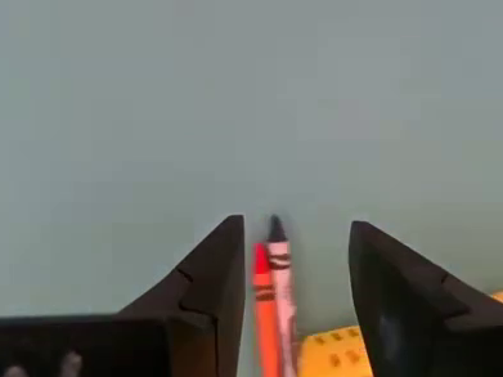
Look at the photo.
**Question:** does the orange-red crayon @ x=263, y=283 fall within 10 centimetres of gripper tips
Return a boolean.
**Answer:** True

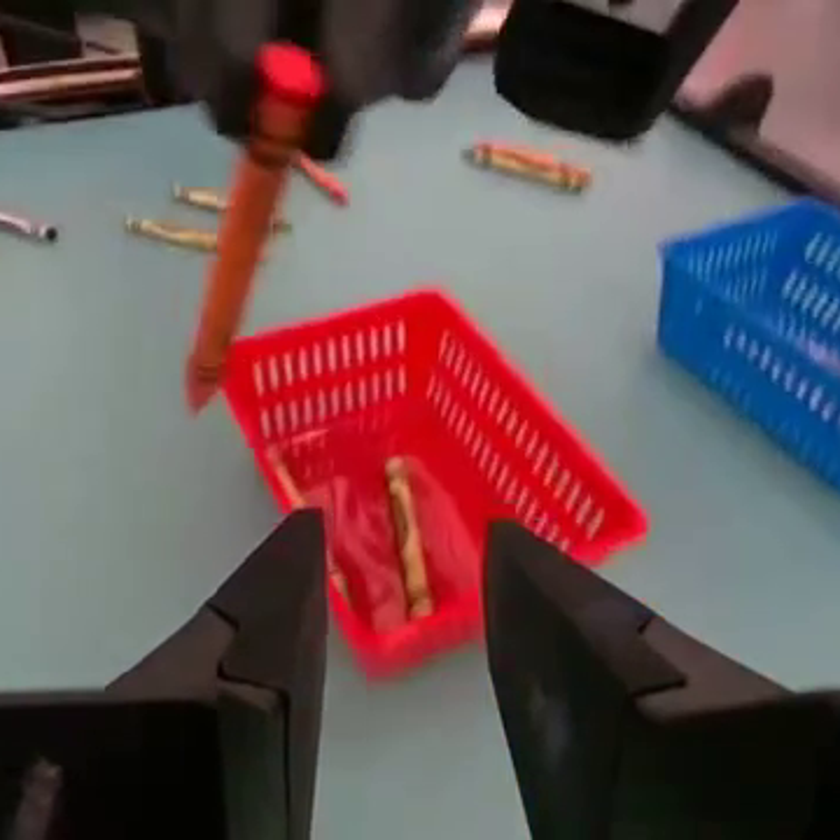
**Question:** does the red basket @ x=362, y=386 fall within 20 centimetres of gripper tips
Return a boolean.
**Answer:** False

